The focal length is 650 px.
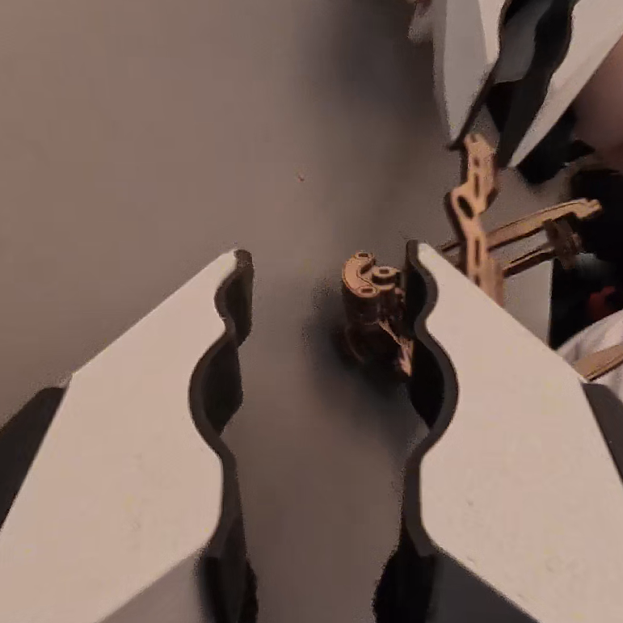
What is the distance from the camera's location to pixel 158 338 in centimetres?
10.5

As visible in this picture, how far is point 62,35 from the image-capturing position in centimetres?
15.8

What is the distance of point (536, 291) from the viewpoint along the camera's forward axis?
38.4cm

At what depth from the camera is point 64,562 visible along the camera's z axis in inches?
2.78

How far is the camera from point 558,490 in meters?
0.076

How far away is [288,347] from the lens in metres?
0.201

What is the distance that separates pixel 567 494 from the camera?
7.6cm
